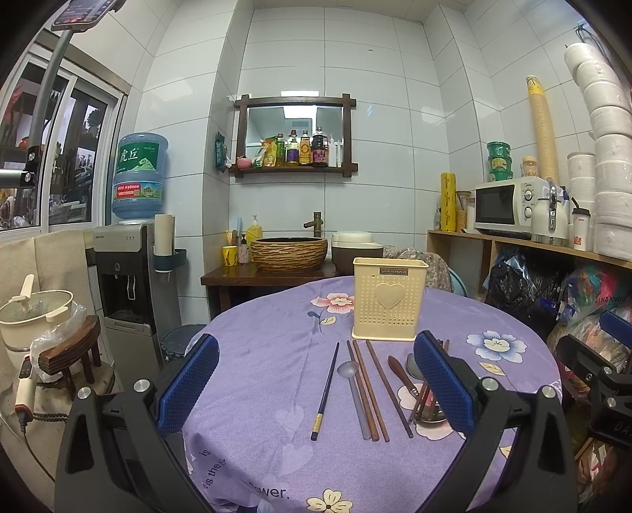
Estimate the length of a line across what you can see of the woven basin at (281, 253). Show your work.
Physical size ≈ 34.8 cm
Edges: (251, 254), (325, 254)
Size in pixels = 325 − 251 = 74 px
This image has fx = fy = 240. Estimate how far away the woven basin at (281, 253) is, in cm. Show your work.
Distance from the camera = focal length × physical size / size in pixels = 240 × 34.8 / 74 = 112.9 cm
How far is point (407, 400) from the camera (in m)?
0.275
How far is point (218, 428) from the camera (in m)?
0.219
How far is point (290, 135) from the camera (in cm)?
129.3
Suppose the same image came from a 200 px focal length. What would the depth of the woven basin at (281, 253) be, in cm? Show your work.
Distance from the camera = focal length × physical size / size in pixels = 200 × 34.8 / 74 = 94.1 cm
